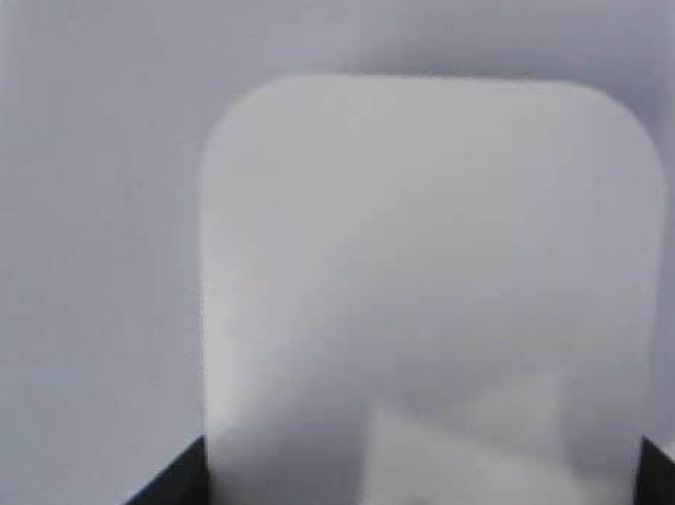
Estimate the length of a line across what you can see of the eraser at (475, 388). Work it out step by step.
Physical span ≈ 6.2 cm
Opposite edges: (204, 388), (646, 388)
Span in the image = 646 - 204 = 442 px
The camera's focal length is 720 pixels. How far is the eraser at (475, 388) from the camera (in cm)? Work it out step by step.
Distance from the camera = focal length * physical span / span in the image = 720 * 6.2 / 442 = 10.1 cm
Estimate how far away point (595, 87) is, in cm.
11.6
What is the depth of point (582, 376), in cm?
10.1
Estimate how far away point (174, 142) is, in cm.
12.2
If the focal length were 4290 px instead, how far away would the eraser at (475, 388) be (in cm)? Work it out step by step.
Distance from the camera = focal length * physical span / span in the image = 4290 * 6.2 / 442 = 60.2 cm
